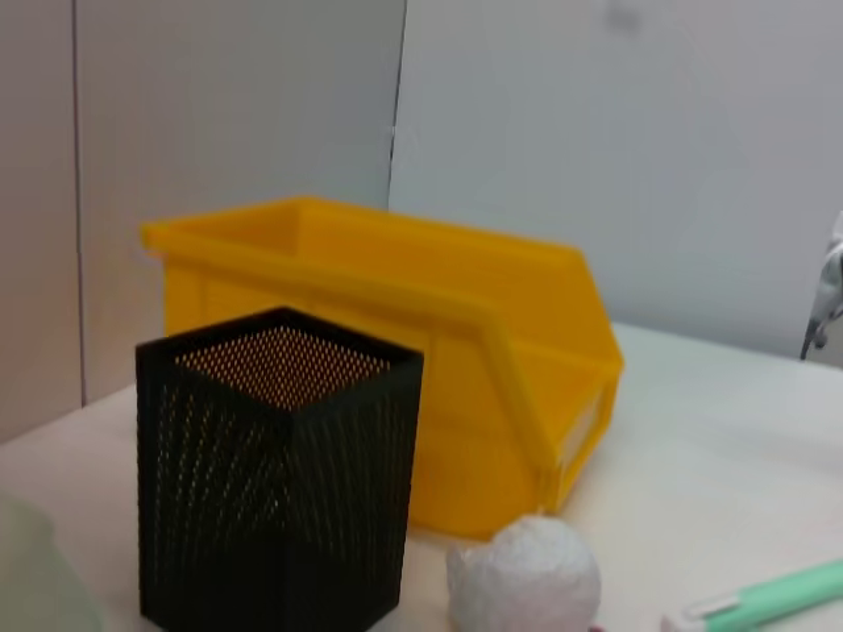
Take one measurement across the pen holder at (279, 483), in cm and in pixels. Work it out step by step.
Physical size ≈ 10.6 cm
Edges: (138, 470), (411, 470)
Apparent size = 411 - 138 = 273 px
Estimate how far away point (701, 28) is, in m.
0.680
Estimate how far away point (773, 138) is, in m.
0.685
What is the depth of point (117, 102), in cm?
45.5
